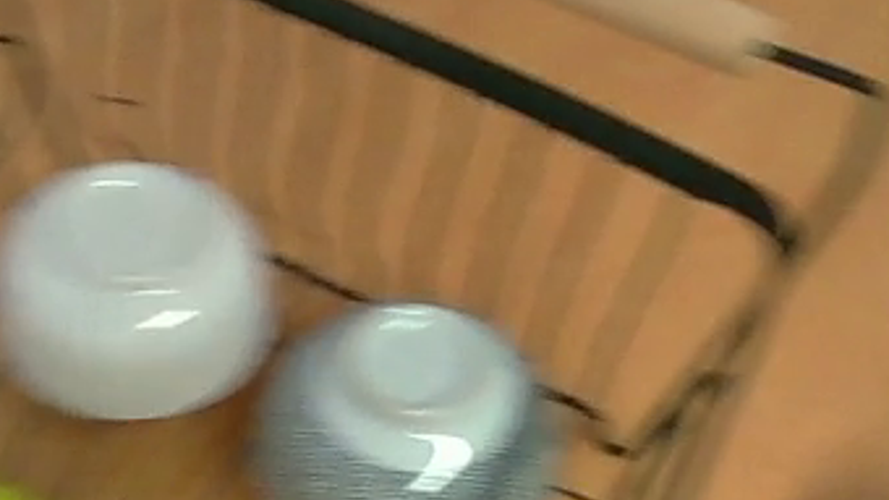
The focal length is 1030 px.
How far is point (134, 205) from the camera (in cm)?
38.5
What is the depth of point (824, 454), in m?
0.431
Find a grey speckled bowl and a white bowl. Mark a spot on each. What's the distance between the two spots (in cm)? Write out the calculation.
Grey speckled bowl: at (406, 454), depth ≈ 33.9 cm
White bowl: at (132, 304), depth ≈ 36.9 cm
Offset in the image plane ≈ 11.0 cm
Depth offset = 36.9 - 33.9 = 3.0 cm
Straight-line distance = √(offset in the image plane² + depth offset²) = √(11.0² + 3.0²) = 11.4 cm
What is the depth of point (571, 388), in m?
0.444
